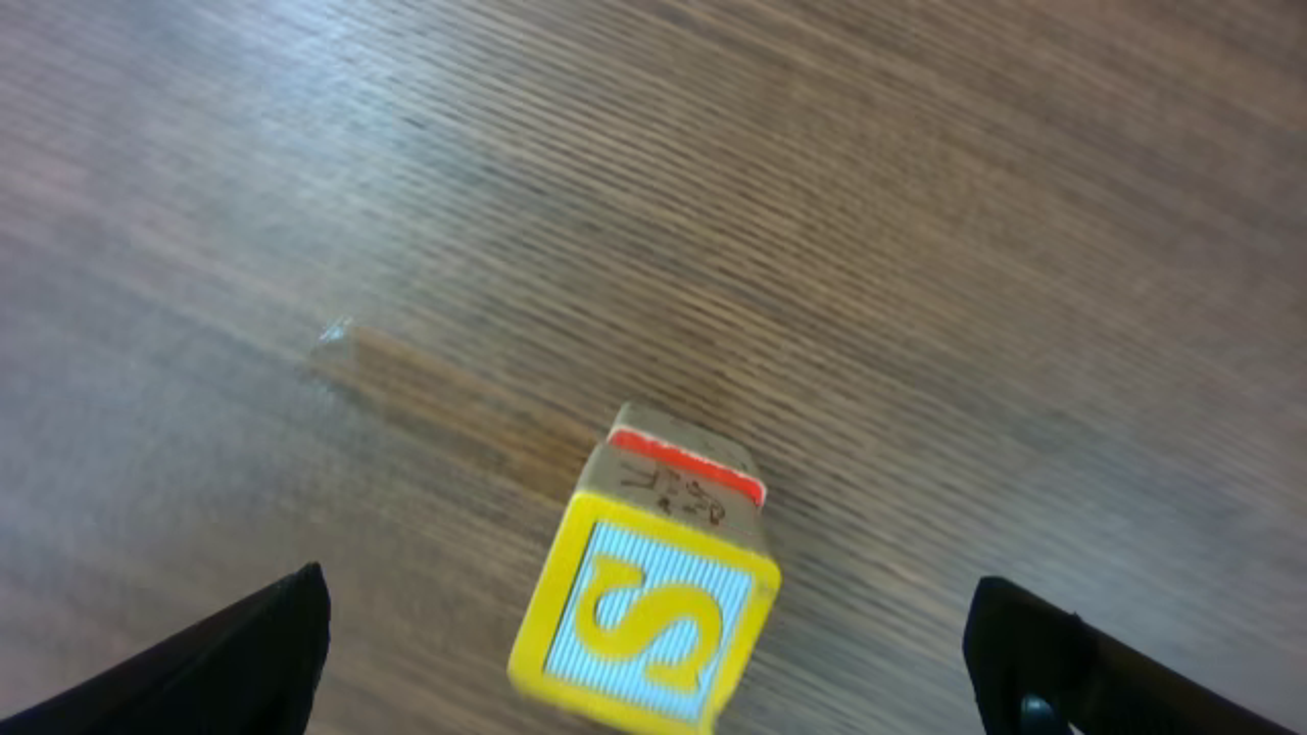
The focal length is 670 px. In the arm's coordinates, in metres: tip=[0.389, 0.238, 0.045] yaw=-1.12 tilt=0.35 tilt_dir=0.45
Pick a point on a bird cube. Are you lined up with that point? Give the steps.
Bird cube: pixel (660, 578)
Going straight down, the gripper lands at: (645, 608)
Error right in the picture: about 0.002 m
Error up in the picture: about 0.007 m
Picture right, in the arm's axes = (cos(yaw), sin(yaw)) = (cos(-1.12), sin(-1.12)) = (0.436, -0.900)
Picture up, in the arm's axes = (-sin(yaw), cos(yaw)) = (0.900, 0.436)
Move = error right * picture right + error up * picture up = 0.002 * (0.436, -0.900) + 0.007 * (0.900, 0.436) = (0.007, 0.001) m
New position = tip + move = (0.389, 0.238) + (0.007, 0.001) = (0.396, 0.239) m
Distance to move = sqrt(0.007^2 + 0.001^2) = 0.007 m
Lined up (within 0.02 m)? 0.007 < 0.02, so yes
